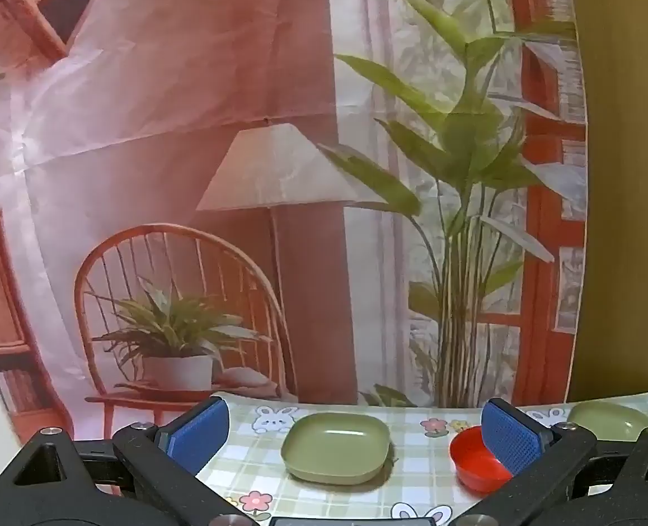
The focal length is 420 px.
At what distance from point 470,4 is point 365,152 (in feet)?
0.956

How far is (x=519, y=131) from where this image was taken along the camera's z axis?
556 millimetres

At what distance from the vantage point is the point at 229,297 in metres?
0.685

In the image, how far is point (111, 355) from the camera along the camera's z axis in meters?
0.736

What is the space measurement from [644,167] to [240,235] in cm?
69.7

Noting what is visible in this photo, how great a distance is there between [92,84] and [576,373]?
100.4 centimetres

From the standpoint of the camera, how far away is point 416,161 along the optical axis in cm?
59.0

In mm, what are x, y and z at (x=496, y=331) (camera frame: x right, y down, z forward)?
(285, 112, 647)

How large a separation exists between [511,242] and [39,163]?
0.826m

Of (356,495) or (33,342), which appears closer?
(356,495)

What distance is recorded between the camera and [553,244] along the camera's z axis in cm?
59.3

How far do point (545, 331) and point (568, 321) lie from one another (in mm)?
44

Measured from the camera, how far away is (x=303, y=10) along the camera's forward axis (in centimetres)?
53.9

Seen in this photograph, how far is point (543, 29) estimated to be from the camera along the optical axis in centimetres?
50.8

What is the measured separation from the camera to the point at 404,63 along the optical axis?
1.803 ft

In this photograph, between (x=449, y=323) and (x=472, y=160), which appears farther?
(x=449, y=323)

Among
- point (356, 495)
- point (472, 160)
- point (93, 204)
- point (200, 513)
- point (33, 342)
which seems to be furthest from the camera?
point (33, 342)

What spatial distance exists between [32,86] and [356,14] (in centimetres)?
58.9

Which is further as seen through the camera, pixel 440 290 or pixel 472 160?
pixel 440 290

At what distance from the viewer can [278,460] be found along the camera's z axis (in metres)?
0.548

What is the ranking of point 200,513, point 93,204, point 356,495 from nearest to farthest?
point 200,513 < point 356,495 < point 93,204

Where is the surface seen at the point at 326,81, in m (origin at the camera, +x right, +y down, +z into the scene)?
(0.000, -0.263, 0.566)

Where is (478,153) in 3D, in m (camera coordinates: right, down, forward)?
(0.224, -0.165, 0.574)
